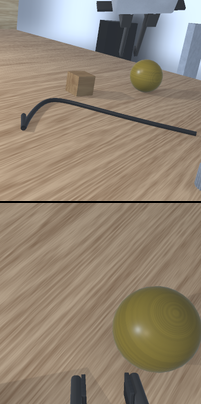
(1) Determine whether the ball at pixel (157, 329) is positioned at a distance of less than 26 cm from the camera. Yes or no?
Solution: yes
(2) how far apart pixel (173, 390) and the ball at pixel (157, 329)
[centimeters] Round it.
Solution: 8 cm
(3) What's the as-the-crow-flies distance from pixel (114, 350) to pixel (49, 333) (centimeters)? Round it.
Solution: 6 cm
(4) How much distance separates the camera from pixel (114, 350) (centimeters)? Round it.
Solution: 22 cm
(5) How far is pixel (30, 273) from me, looking through this camera (centimeters)? Round it.
Solution: 23 cm
(6) I'm wondering how far pixel (30, 273) is from pixel (191, 214). [centimeters] Round it.
Solution: 21 cm
(7) Any idea how far pixel (18, 278) is from pixel (148, 357) (centimeters)? Round it.
Solution: 14 cm
(8) please estimate depth for pixel (173, 390)
[centimeters] Round it.
Solution: 21 cm
